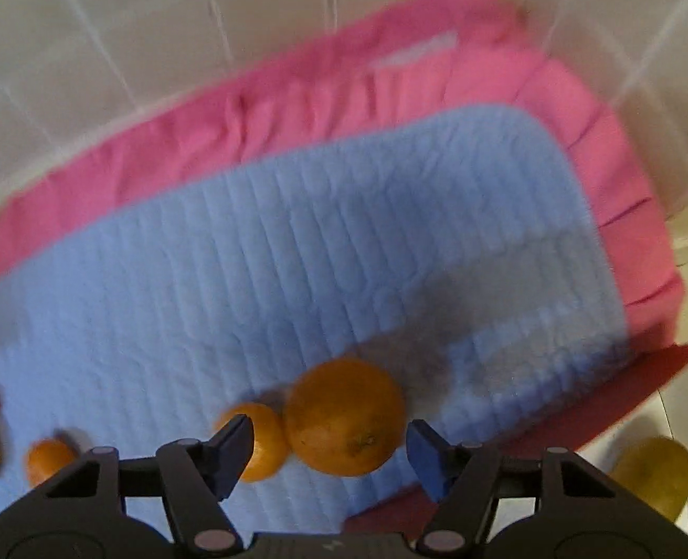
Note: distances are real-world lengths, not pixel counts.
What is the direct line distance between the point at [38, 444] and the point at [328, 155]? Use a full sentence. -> The distance of the point at [38, 444] from the point at [328, 155] is about 26.2 centimeters.
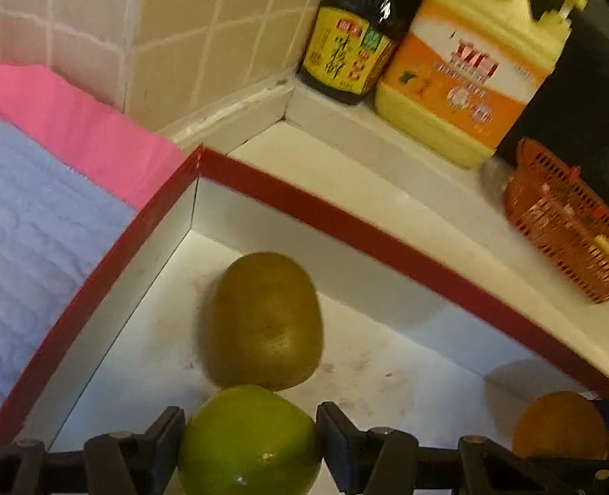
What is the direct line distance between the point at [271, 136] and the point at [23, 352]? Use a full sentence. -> The distance of the point at [271, 136] from the point at [23, 352] is about 32.3 centimeters.
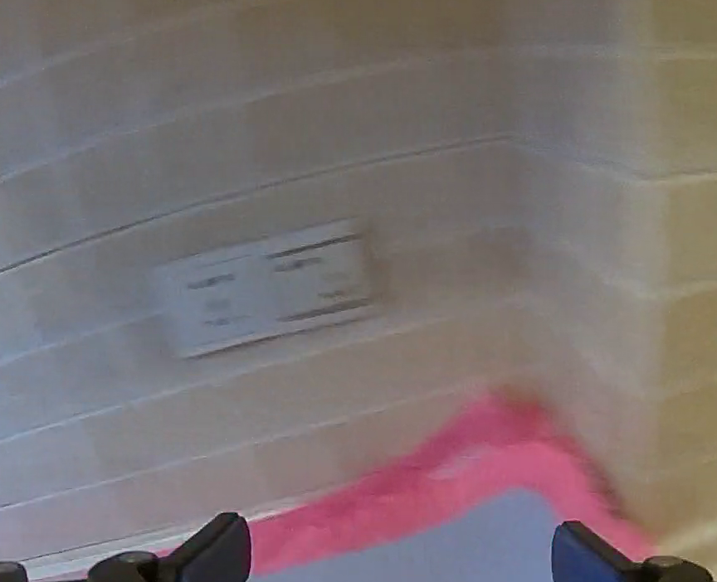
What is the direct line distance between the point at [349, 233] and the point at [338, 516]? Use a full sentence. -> The distance of the point at [349, 233] from the point at [338, 516] is about 26.3 centimeters.
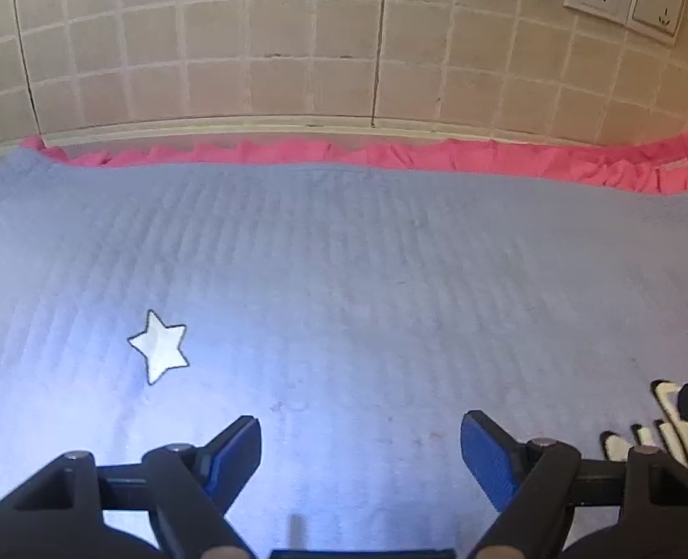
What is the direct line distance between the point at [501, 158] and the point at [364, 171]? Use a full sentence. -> The distance of the point at [501, 158] from the point at [364, 171] is about 16.8 centimeters.
